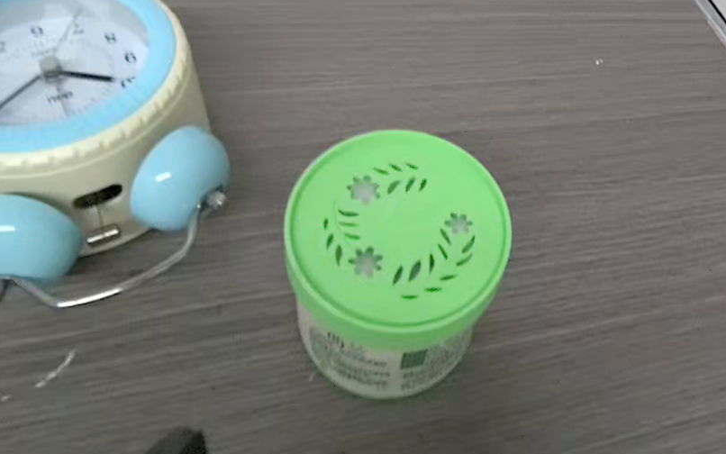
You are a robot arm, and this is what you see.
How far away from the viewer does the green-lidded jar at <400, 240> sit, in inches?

7 in

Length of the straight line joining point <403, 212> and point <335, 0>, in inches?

7 in

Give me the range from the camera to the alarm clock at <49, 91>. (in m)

0.21 m

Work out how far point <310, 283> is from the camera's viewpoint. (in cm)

18 cm

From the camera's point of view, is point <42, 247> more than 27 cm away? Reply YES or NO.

NO

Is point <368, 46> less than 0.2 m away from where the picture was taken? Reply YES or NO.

NO

